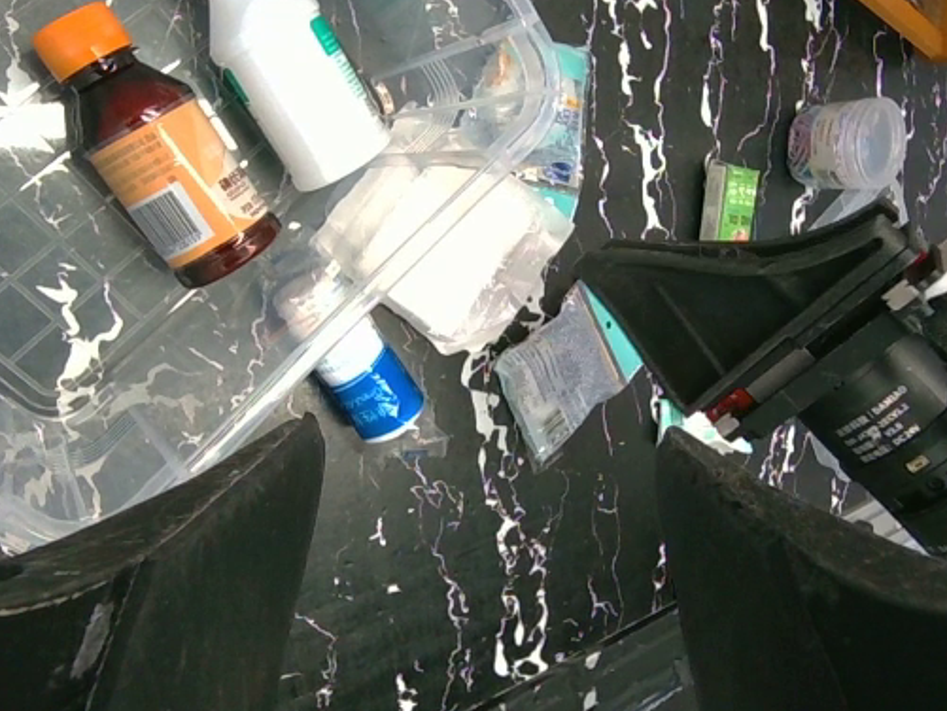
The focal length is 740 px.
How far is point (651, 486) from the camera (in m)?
0.49
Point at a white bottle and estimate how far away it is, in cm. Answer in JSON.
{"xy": [273, 42], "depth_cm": 27.0}
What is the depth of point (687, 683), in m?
0.55
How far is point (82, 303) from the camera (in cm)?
28.7
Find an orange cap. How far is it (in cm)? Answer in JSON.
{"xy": [87, 33], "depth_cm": 24.3}
